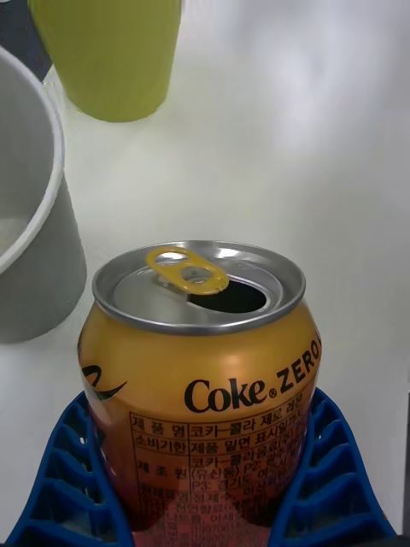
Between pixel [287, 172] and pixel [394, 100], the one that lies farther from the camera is pixel [394, 100].
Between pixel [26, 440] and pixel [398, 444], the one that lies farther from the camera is pixel [398, 444].
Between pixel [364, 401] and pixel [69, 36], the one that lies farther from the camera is pixel [364, 401].
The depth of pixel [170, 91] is 524 mm.
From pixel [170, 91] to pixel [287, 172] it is 223 mm.
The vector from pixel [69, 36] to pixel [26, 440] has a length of 431 mm.
